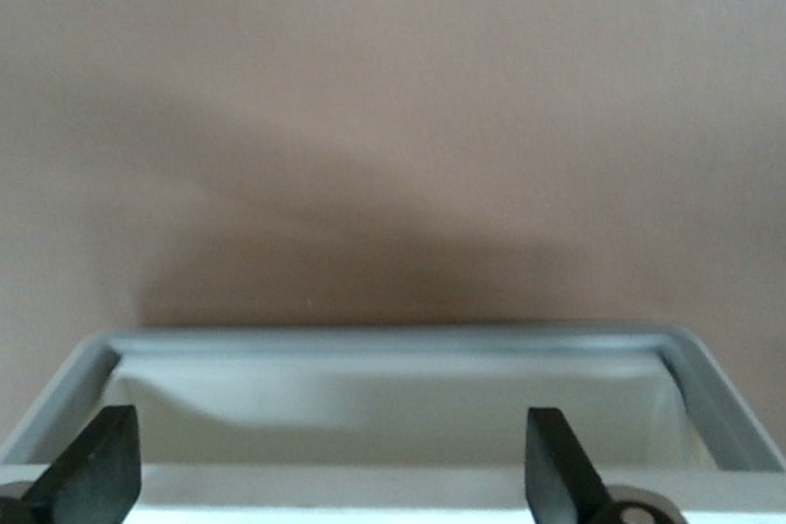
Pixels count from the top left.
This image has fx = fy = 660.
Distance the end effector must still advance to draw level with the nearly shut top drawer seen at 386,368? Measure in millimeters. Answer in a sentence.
The remaining forward travel before the fingers are even with the nearly shut top drawer seen at 386,368 is 129 mm.
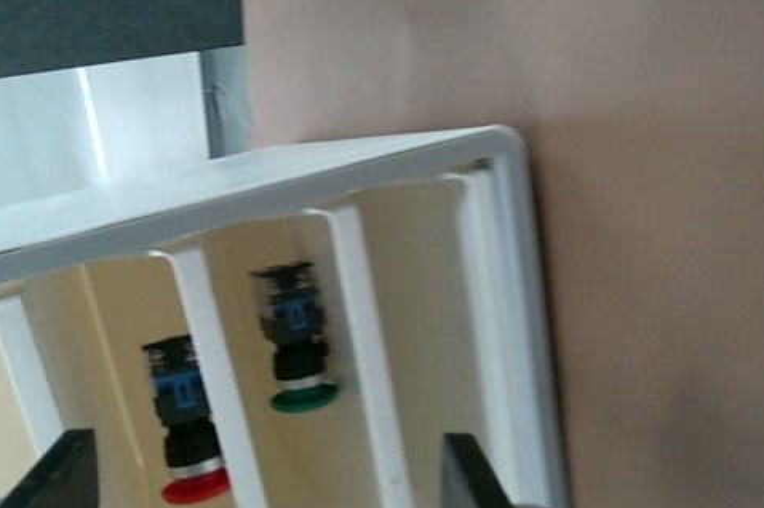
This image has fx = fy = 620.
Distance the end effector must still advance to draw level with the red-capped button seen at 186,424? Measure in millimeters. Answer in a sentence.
The remaining forward travel before the fingers are even with the red-capped button seen at 186,424 is 127 mm.
